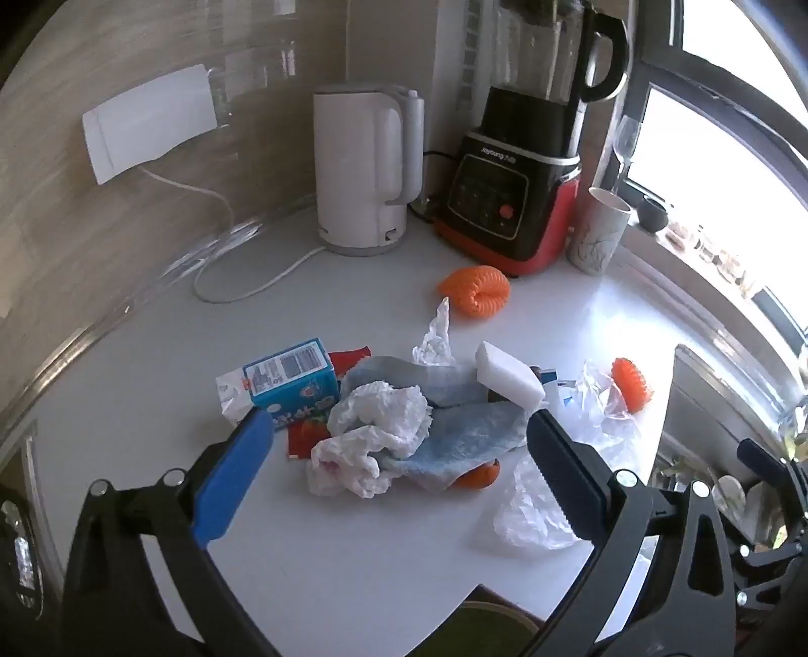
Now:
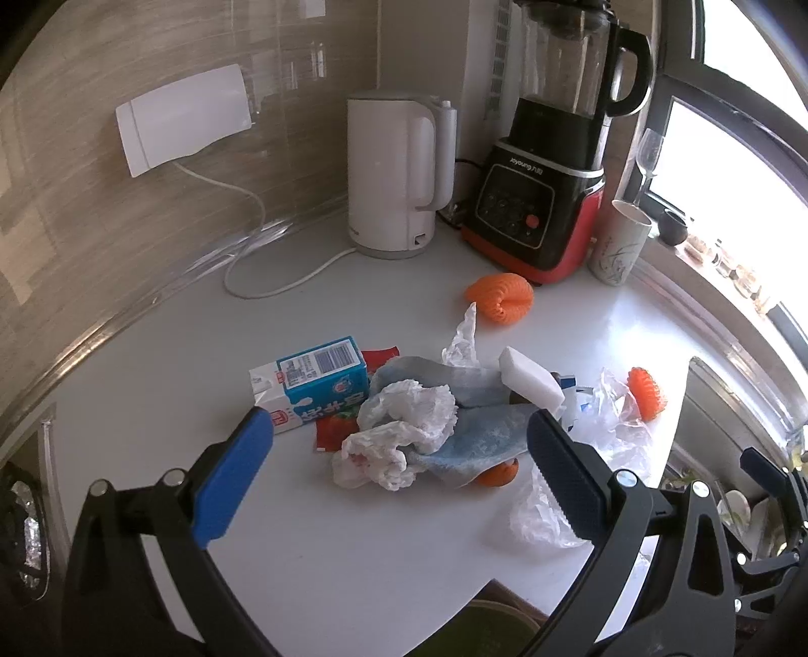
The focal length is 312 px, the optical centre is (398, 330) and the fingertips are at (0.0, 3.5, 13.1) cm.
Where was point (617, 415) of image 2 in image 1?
[602, 409]
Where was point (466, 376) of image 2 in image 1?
[440, 375]
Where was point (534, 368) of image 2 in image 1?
[512, 363]
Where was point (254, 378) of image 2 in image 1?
[221, 386]
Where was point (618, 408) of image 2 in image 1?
[603, 401]
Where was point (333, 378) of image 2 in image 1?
[300, 383]
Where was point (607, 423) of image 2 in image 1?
[592, 417]
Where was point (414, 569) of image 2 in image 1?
[397, 578]
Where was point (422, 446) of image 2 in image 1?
[396, 450]
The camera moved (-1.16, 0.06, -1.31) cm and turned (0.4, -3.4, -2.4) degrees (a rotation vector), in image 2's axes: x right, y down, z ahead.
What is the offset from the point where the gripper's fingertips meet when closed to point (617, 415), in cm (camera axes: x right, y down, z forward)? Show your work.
Same point in image 1: (602, 409)
Lens distortion: too large to triangulate
Depth by eye: about 24.2 cm
Right of the camera: about 21.6 cm
Down from the camera: about 8.4 cm
From the fingertips = (right, down, depth) - fingertips = (21.6, 8.4, 24.2) - (0.0, 3.5, 13.1) = (21.6, 4.9, 11.1) cm
Between the fingers? no
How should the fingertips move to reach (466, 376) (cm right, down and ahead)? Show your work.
Same point in image 1: (440, 375)
Lens distortion: small
Without the rotation = (440, 375) rotated by (-0.4, 3.4, 2.4) degrees = (457, 380)
Disparity in x = 457 - 466 = -9 px, too small to triangulate
Depth by eye: about 26.7 cm
Right of the camera: about 6.0 cm
Down from the camera: about 4.1 cm
From the fingertips = (right, down, depth) - fingertips = (6.0, 4.1, 26.7) - (0.0, 3.5, 13.1) = (6.0, 0.6, 13.6) cm
Between the fingers? no
